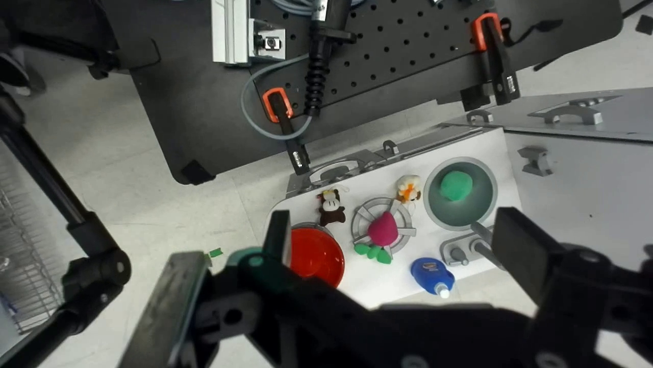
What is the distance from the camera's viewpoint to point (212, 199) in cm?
127.1

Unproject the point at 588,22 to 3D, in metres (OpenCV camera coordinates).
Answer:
(0.334, -0.206, 0.477)

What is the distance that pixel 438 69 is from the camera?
0.47 meters

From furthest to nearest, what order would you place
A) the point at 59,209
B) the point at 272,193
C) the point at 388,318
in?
1. the point at 272,193
2. the point at 59,209
3. the point at 388,318

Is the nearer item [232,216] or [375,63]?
[375,63]

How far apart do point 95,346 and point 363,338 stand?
1.59 metres

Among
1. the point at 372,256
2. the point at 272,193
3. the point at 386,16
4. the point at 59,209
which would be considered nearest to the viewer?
the point at 59,209

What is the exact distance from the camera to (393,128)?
1.27 metres

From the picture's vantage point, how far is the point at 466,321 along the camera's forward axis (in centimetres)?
9.1

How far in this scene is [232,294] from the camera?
11.1 cm

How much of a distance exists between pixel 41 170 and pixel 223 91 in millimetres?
231

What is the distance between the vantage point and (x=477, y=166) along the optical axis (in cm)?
82.6

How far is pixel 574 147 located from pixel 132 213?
4.107ft

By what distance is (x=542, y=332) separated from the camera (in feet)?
0.25

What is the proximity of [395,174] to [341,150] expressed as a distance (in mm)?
475

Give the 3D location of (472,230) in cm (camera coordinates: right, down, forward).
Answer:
(33.1, 10.4, 84.8)

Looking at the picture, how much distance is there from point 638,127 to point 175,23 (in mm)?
645

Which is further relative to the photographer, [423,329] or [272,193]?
[272,193]

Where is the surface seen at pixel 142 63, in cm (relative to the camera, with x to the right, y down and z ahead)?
(-22.3, -14.7, 45.3)

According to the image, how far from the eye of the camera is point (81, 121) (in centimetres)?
120.1

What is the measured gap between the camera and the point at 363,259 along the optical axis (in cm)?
84.4

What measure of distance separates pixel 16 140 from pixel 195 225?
1.06 m

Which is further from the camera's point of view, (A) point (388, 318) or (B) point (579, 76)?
(B) point (579, 76)
